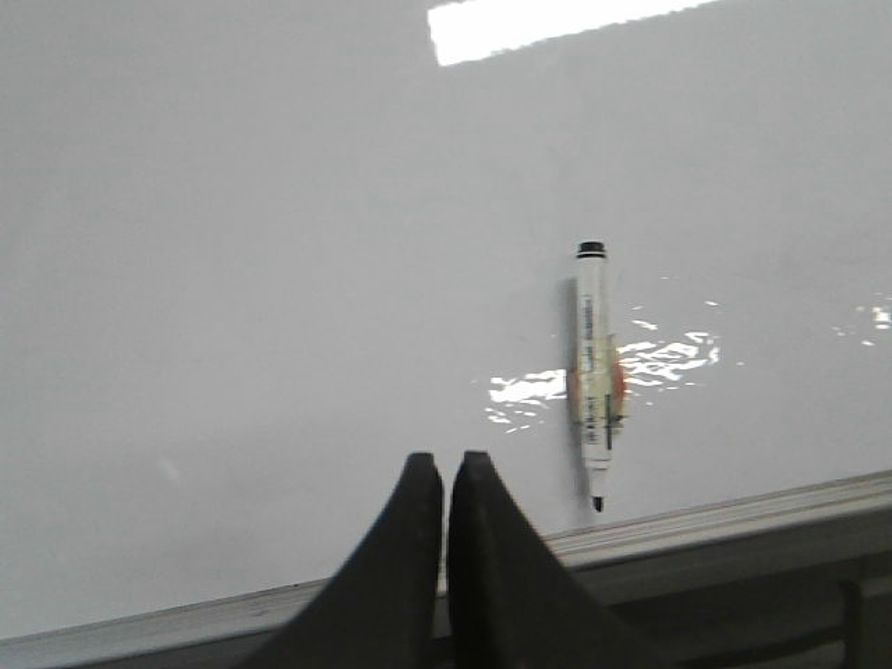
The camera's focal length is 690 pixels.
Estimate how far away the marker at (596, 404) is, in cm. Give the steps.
True size ≈ 13.6 cm
Edge pixels: (596, 241), (596, 510)
Apparent size = 510 − 241 = 269 px
Depth = focal length × true size ÷ apparent size = 690 × 13.6 ÷ 269 = 34.9 cm
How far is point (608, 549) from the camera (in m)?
0.355
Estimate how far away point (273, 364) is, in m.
0.371
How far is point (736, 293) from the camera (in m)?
0.378
